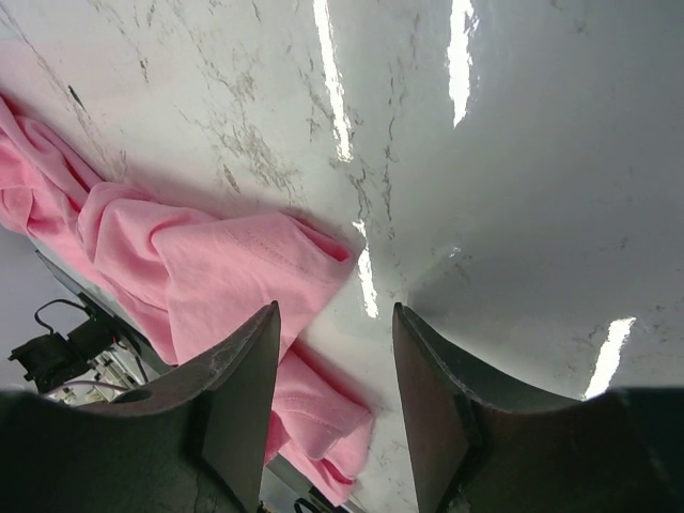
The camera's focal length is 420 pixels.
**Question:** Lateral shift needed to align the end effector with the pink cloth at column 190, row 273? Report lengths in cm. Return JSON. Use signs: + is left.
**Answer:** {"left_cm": 7.0}

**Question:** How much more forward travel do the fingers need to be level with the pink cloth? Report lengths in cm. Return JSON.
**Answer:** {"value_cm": 4.4}

